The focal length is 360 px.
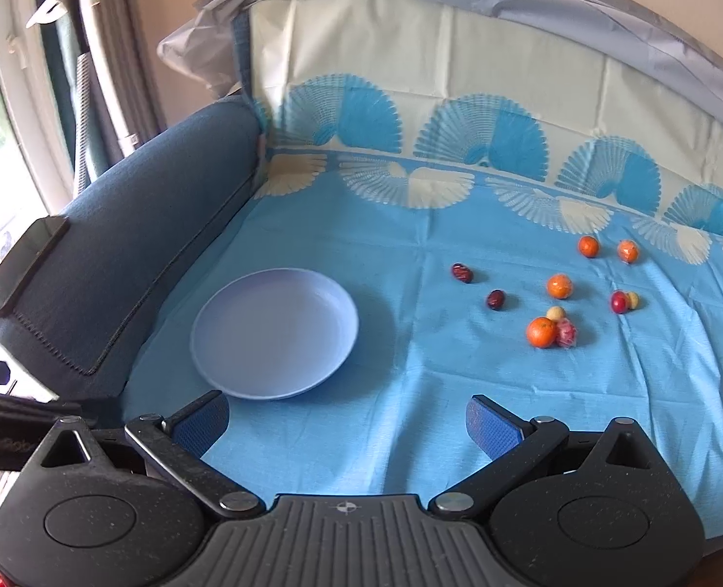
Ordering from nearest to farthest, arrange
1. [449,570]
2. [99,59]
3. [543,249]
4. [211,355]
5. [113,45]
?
1. [449,570]
2. [211,355]
3. [543,249]
4. [99,59]
5. [113,45]

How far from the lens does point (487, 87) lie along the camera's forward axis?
59.3cm

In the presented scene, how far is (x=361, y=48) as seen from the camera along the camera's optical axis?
23.51 inches

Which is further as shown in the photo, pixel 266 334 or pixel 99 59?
pixel 99 59

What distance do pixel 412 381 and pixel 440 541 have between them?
1.112 ft

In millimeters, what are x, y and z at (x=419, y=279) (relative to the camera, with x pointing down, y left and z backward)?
(-20, -79, -496)

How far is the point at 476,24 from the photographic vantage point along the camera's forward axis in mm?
525

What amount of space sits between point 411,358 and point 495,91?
0.54 m

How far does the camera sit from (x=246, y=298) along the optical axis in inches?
18.31

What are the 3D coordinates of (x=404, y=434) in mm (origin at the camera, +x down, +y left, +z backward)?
(135, -43, -332)

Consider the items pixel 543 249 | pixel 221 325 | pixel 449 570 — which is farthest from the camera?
pixel 543 249

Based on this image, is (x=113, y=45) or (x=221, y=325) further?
(x=113, y=45)

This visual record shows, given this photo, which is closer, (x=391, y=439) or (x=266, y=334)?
(x=391, y=439)

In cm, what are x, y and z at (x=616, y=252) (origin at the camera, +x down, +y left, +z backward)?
(-7.1, -41.2, -48.2)

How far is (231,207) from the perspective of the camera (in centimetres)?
58.8

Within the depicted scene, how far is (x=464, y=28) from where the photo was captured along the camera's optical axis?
53.5 cm

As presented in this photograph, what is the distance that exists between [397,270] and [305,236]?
175 millimetres

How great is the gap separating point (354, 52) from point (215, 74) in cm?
33.2

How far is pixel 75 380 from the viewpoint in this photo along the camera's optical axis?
0.955 ft

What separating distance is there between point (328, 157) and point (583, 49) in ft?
1.93

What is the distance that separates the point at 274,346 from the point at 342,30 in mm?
607

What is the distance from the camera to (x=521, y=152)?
0.65m

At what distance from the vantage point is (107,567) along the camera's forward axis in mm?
31
